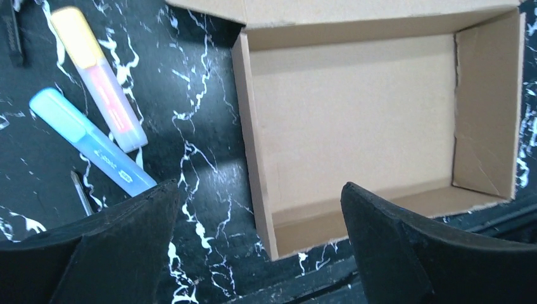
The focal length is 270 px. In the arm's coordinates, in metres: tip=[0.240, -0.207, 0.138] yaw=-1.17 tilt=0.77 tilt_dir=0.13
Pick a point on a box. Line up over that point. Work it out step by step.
Box: pixel (379, 85)
Spot straight below the gripper: (229, 155)
Error right in the image ≈ 0.159 m
Error up in the image ≈ 0.071 m
Image right, in the arm's axes = (cos(yaw), sin(yaw)) = (cos(-1.17), sin(-1.17)) = (0.390, -0.921)
Image up, in the arm's axes = (-sin(yaw), cos(yaw)) = (0.921, 0.390)
Move = error right · image right + error up · image up = 0.159 · (0.390, -0.921) + 0.071 · (0.921, 0.390) = (0.127, -0.119) m
Goal = tip + move = (0.240, -0.207) + (0.127, -0.119) = (0.367, -0.326) m
Distance to move = √(0.127² + (-0.119)²) = 0.174 m
Lined up before the move (within 0.02 m)? 0.174 ≥ 0.02, so no
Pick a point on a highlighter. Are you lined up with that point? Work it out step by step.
Highlighter: pixel (68, 20)
Spot straight below the gripper: (229, 155)
Error right in the image ≈ -0.123 m
Error up in the image ≈ 0.111 m
Image right, in the arm's axes = (cos(yaw), sin(yaw)) = (cos(-1.17), sin(-1.17)) = (0.390, -0.921)
Image up, in the arm's axes = (-sin(yaw), cos(yaw)) = (0.921, 0.390)
Move = error right · image right + error up · image up = -0.123 · (0.390, -0.921) + 0.111 · (0.921, 0.390) = (0.054, 0.157) m
Goal = tip + move = (0.240, -0.207) + (0.054, 0.157) = (0.294, -0.050) m
Distance to move = √(0.054² + 0.157²) = 0.166 m
Lined up (within 0.02 m)? 0.166 ≥ 0.02, so no
